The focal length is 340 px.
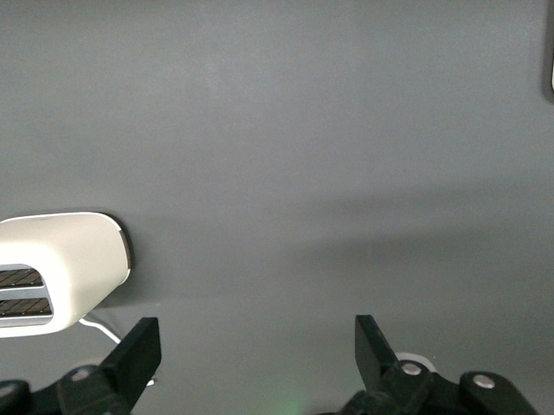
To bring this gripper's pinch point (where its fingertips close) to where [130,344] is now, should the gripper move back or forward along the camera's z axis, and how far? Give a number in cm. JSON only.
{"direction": "back", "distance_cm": 3.9}

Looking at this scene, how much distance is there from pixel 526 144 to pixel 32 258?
2.276ft

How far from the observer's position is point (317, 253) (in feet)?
1.839

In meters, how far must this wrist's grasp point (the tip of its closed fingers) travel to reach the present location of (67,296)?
0.373

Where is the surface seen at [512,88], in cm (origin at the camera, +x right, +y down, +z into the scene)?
(33.4, -17.6, 47.6)

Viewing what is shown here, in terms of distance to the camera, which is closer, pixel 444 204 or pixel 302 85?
pixel 302 85

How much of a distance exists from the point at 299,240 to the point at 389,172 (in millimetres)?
178

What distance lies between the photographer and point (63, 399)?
96 millimetres

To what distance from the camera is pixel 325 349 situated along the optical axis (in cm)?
61.0

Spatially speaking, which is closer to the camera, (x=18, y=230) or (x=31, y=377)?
(x=18, y=230)

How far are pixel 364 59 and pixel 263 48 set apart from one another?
14.5cm

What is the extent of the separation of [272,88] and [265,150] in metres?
0.092

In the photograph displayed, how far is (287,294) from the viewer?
0.583m

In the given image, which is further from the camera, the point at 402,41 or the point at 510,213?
the point at 510,213

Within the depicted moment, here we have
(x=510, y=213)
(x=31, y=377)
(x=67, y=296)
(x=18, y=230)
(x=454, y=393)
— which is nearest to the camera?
(x=454, y=393)

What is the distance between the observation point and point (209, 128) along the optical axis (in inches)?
20.22

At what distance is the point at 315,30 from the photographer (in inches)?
18.48

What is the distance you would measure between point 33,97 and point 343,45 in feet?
1.563

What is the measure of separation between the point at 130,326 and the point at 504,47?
0.754m

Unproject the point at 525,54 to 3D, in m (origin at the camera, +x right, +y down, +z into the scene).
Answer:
(0.343, -0.218, 0.464)

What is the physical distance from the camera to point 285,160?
0.521 m

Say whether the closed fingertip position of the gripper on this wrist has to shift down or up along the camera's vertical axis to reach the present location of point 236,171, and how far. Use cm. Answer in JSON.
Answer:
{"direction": "up", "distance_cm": 12.5}

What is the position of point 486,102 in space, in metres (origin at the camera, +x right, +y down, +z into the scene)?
(0.300, -0.158, 0.483)

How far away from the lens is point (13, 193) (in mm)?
558

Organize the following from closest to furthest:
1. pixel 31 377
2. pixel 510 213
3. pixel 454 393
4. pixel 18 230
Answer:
pixel 454 393 → pixel 18 230 → pixel 510 213 → pixel 31 377

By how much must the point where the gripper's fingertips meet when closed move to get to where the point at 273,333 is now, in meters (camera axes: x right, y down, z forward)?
(-0.002, 0.159, 0.442)

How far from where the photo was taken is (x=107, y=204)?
1.824ft
